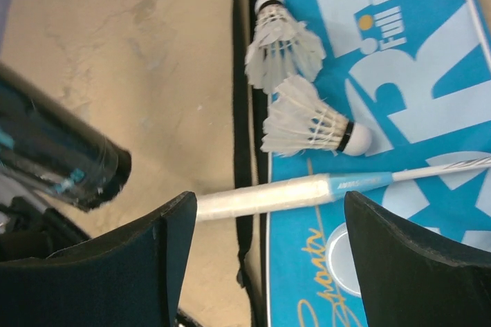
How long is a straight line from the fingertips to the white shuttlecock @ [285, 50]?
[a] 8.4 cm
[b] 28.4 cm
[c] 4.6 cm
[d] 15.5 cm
d
